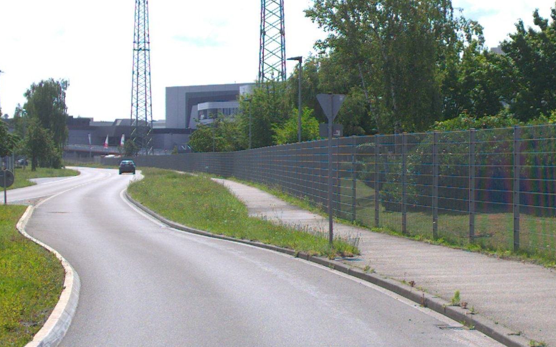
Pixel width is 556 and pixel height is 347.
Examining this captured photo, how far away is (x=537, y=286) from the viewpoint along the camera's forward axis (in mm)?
19466

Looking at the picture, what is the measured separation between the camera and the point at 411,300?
18.9 meters

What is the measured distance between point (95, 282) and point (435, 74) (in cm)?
2882

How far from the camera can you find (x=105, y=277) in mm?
21775

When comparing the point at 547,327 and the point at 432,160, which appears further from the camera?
the point at 432,160

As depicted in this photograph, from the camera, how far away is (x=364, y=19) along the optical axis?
50.1 meters

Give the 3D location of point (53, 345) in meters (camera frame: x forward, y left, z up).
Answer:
(12.97, 1.85, -1.42)

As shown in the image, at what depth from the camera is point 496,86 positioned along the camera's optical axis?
253 ft

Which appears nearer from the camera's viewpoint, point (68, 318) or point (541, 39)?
point (68, 318)

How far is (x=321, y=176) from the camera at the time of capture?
49032 mm

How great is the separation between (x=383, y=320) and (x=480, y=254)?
9096 mm

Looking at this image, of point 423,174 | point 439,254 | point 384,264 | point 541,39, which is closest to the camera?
point 384,264

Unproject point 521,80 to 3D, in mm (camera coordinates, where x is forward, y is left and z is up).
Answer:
(66083, -10295, 3920)

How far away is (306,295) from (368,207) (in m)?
17.5

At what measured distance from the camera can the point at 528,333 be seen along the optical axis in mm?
14630

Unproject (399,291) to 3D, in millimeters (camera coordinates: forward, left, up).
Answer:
(20344, -1588, -1521)

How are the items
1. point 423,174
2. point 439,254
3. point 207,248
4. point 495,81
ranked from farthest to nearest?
1. point 495,81
2. point 423,174
3. point 207,248
4. point 439,254

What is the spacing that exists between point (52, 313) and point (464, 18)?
33.6 m

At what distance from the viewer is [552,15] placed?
69180 millimetres

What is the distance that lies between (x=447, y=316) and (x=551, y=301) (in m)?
1.25

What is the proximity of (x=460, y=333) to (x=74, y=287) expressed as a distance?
16.6ft

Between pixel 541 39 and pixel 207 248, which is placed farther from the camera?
pixel 541 39

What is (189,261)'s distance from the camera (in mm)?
25477
